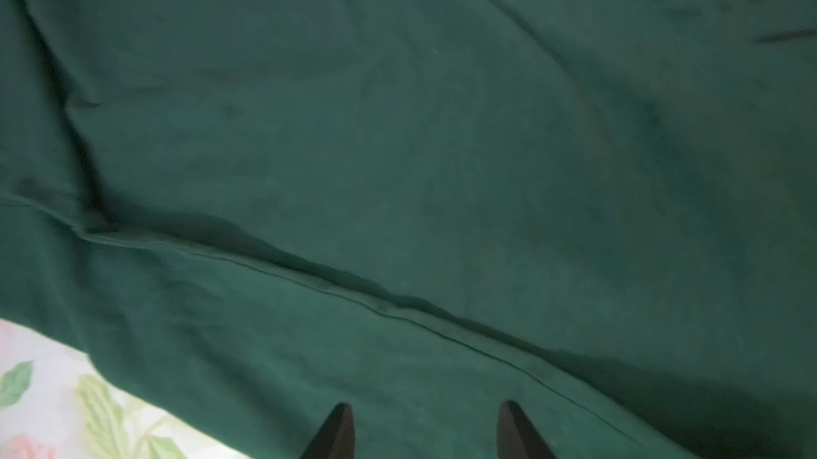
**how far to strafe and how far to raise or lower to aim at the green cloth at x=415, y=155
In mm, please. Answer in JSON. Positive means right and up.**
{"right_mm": -7, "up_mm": 30}

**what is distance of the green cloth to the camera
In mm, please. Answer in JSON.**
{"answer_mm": 189}

